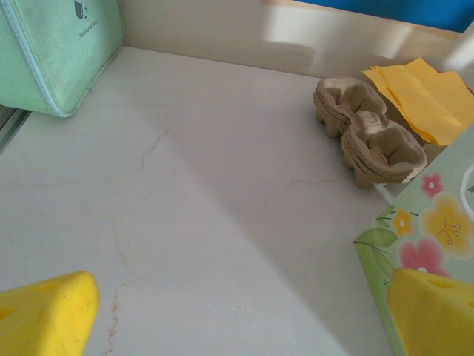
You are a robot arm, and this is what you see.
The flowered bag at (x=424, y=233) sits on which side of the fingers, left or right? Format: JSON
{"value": "right"}

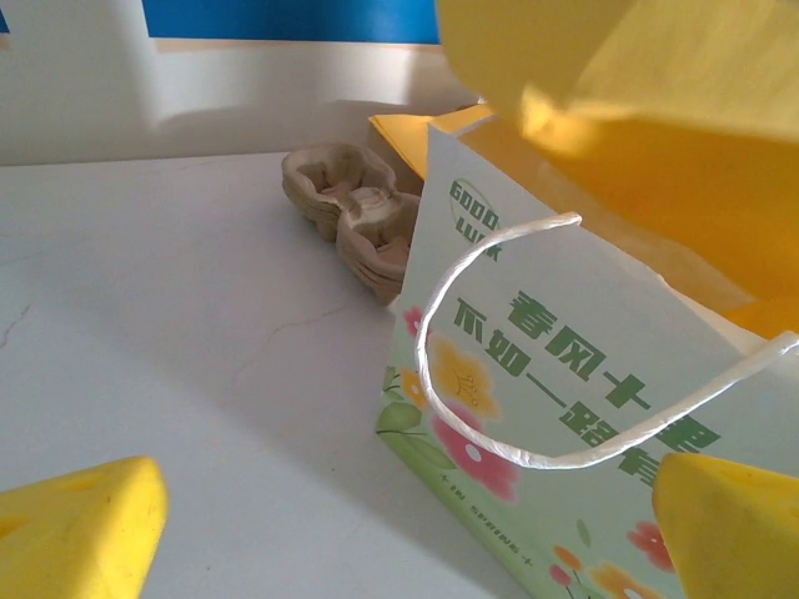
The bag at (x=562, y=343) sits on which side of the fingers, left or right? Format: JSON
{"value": "right"}

